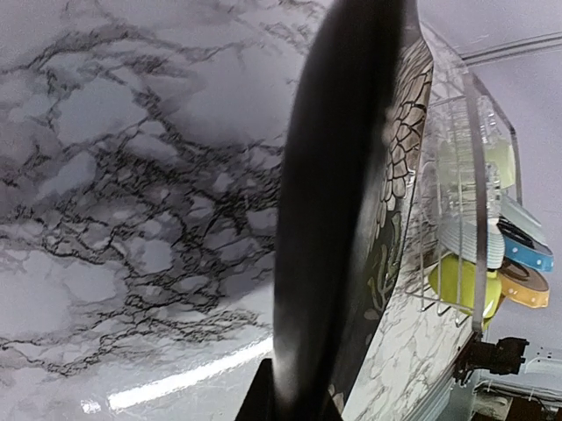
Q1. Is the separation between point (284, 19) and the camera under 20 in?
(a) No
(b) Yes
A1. (b) Yes

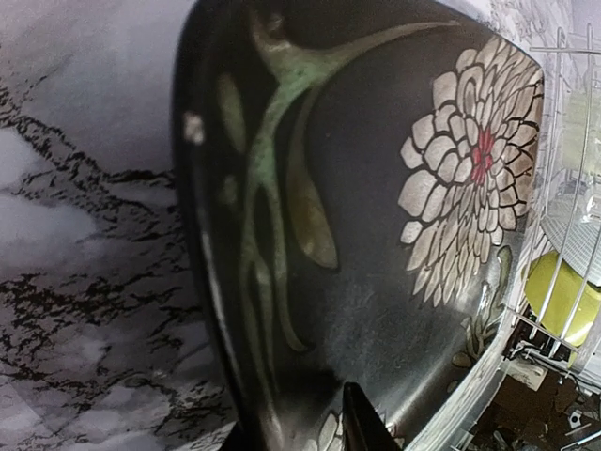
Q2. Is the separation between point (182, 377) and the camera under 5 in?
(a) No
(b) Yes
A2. (b) Yes

